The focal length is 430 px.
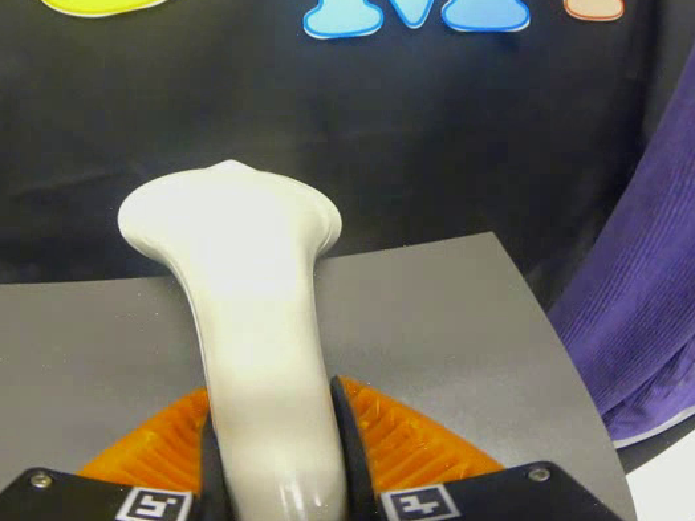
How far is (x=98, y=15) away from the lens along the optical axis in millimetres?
397

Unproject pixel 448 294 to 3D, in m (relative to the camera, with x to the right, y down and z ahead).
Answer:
(0.051, 0.020, 0.213)

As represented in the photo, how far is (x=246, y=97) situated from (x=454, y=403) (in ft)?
1.77

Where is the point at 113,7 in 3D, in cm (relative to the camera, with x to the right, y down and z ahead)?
(-28.8, -36.1, 39.8)

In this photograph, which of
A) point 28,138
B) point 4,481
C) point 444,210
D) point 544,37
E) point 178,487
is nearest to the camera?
point 178,487

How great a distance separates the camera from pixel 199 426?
0.11m

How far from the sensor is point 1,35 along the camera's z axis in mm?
356

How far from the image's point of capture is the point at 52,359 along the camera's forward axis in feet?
0.53

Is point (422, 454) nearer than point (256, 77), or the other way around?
point (422, 454)

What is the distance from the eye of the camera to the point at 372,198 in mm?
747

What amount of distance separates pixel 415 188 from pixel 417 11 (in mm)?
350

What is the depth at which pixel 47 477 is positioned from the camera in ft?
0.20

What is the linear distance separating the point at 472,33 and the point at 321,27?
0.24m

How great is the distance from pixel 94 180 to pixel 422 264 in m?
0.56

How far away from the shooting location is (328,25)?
508 mm

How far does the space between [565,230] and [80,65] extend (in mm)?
1073

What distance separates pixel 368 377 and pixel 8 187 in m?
0.66

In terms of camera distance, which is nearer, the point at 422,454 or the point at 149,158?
the point at 422,454

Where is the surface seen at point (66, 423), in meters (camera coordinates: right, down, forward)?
(-0.113, 0.086, 0.145)

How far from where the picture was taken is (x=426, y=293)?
0.21 m

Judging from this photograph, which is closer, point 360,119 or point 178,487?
point 178,487

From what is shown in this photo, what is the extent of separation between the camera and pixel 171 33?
1.490 feet

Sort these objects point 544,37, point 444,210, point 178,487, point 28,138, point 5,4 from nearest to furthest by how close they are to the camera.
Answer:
1. point 178,487
2. point 5,4
3. point 28,138
4. point 544,37
5. point 444,210
